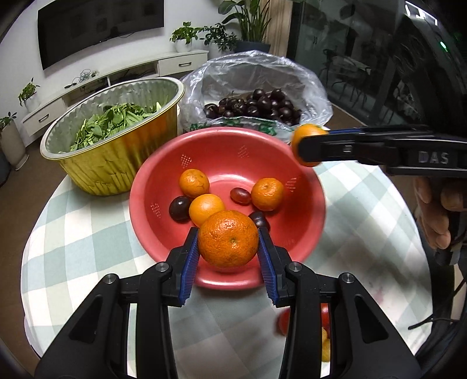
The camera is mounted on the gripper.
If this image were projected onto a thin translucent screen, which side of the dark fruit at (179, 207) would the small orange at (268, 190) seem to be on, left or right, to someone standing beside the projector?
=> Right.
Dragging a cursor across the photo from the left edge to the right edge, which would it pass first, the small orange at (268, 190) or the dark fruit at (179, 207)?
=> The dark fruit.
